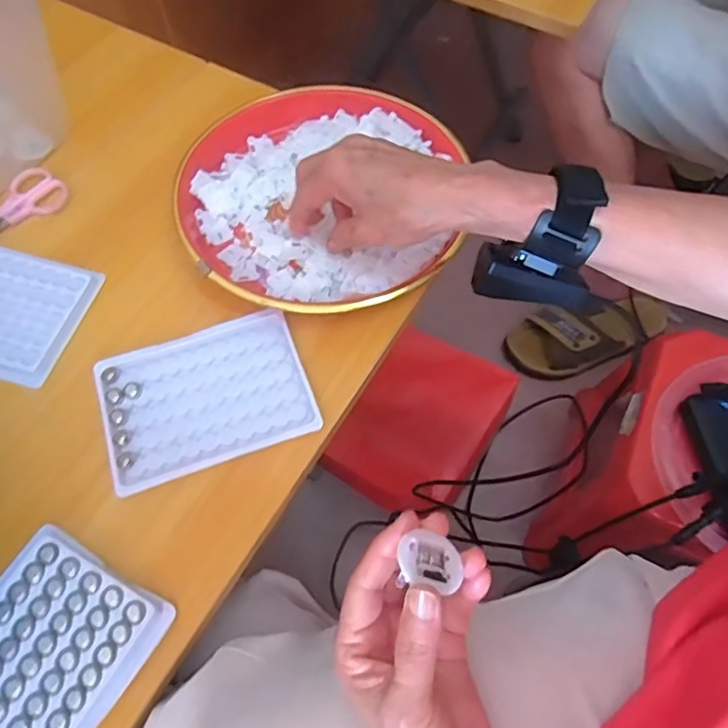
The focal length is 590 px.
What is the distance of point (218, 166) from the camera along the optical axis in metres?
0.48

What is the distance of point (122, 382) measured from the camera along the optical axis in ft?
1.26

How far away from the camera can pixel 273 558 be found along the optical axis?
748mm

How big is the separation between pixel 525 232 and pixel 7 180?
41.5 cm

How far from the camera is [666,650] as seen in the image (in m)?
0.33

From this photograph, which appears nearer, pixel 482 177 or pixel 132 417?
pixel 482 177

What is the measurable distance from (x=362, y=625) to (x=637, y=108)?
72.1 cm

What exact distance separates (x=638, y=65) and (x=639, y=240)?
0.48m

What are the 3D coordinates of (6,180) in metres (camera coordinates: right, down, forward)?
(-0.291, -0.149, 0.479)

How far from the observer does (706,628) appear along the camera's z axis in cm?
32.5

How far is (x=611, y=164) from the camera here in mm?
775

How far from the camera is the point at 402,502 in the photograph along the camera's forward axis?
2.499ft

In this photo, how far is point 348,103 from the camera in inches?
19.19

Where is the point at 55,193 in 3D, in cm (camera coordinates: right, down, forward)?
(-24.1, -13.4, 46.1)

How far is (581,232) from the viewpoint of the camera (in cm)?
32.4

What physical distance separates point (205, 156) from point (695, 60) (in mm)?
542

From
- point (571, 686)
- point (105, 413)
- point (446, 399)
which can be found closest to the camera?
point (571, 686)

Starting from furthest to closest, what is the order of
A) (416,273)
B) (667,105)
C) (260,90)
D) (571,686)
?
1. (667,105)
2. (260,90)
3. (416,273)
4. (571,686)

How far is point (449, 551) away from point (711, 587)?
169mm

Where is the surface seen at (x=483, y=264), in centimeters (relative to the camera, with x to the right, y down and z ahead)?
(7.7, -6.5, 38.2)

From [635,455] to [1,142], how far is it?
25.56 inches

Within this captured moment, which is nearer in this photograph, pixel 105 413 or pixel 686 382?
pixel 105 413
